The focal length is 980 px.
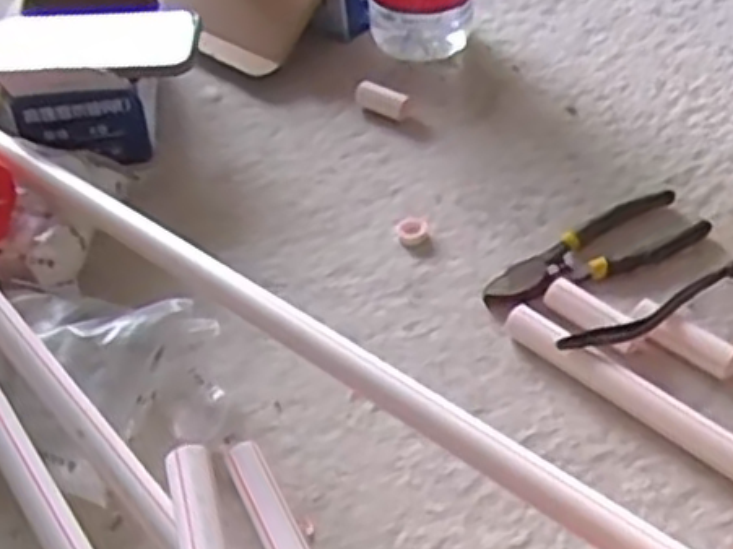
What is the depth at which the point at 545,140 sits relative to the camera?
0.745 metres

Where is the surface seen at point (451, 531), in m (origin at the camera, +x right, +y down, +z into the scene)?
(0.044, 0.134, 0.516)

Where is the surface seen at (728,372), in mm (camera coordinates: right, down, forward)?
(209, 57, 575)

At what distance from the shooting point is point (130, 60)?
80.0 cm

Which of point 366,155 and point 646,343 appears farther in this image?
point 366,155

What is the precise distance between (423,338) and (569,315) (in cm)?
9.1

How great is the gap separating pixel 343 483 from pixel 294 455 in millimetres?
34

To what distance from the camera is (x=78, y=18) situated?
0.753 metres

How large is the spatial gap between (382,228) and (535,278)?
0.116 meters

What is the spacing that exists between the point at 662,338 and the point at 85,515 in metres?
0.342

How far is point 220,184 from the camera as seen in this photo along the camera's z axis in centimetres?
73.0

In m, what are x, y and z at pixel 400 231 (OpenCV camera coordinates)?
(0.023, -0.030, 0.673)

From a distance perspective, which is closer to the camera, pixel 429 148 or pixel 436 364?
pixel 436 364

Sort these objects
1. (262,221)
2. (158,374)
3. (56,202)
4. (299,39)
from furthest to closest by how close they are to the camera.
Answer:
(299,39) > (262,221) > (56,202) > (158,374)

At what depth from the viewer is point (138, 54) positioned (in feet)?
2.611

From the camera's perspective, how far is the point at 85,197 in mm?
617

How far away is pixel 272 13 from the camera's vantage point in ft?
2.670

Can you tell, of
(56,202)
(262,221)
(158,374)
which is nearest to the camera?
(158,374)

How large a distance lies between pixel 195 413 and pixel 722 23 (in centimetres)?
56.7

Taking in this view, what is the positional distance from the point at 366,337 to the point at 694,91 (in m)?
0.355

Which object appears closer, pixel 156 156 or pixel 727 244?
pixel 727 244

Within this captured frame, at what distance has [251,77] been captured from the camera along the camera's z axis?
2.663 feet

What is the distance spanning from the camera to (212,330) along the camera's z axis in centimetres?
59.2
